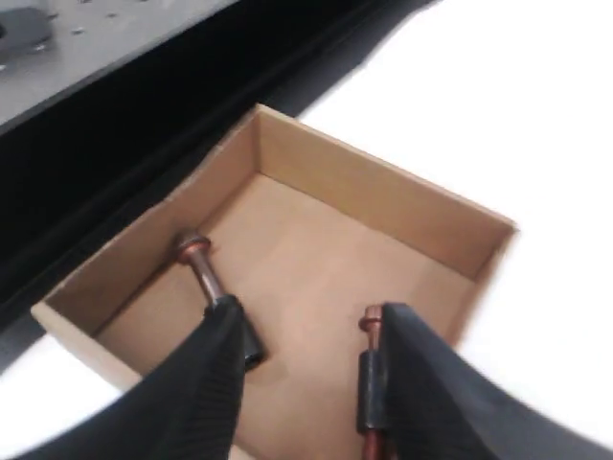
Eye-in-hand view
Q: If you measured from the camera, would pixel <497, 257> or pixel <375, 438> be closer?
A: pixel <375, 438>
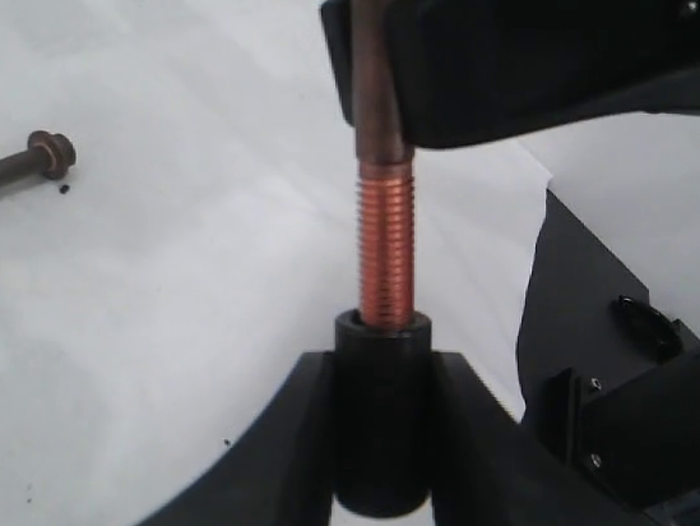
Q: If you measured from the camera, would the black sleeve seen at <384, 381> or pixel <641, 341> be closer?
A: black sleeve seen at <384, 381>
